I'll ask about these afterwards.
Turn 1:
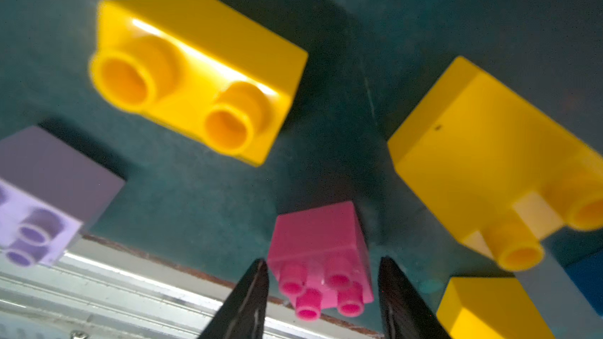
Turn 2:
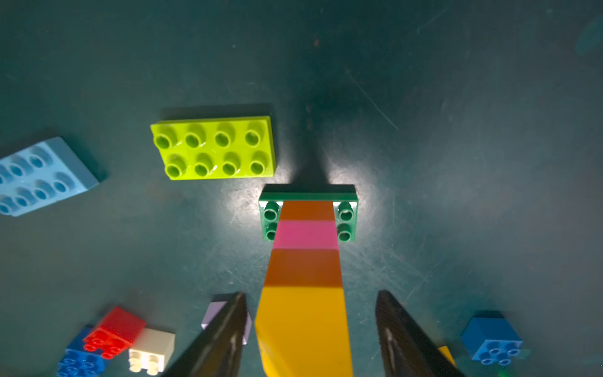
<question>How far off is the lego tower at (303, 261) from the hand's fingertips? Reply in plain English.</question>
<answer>About 0.8 in straight-line.</answer>
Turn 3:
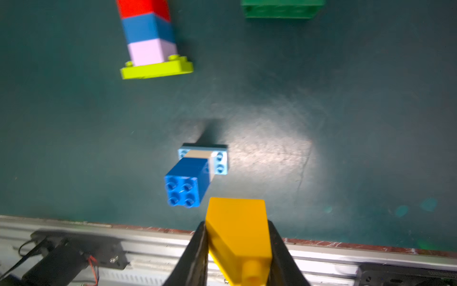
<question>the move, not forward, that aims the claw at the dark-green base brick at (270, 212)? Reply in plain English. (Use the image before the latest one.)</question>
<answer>Approximately 0.9 in left and 0.4 in up.</answer>
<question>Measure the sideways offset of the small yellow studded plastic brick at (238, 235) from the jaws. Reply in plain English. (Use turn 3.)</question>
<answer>Approximately 0.1 in right.</answer>
